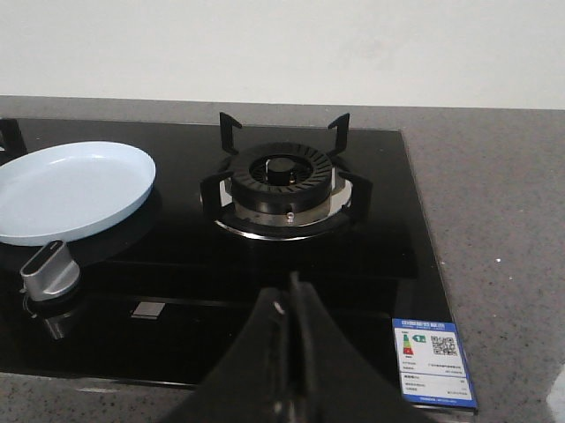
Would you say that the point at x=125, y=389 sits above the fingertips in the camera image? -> No
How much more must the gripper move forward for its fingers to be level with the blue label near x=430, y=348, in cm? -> 15.7 cm
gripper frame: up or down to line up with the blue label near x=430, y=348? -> Down
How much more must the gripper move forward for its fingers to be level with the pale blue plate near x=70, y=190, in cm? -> 35.7 cm
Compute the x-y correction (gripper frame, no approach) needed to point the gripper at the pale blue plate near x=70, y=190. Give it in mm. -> Left by 237 mm, down by 88 mm
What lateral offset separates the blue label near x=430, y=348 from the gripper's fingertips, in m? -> Right by 0.103 m
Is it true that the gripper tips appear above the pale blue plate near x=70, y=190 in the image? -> No
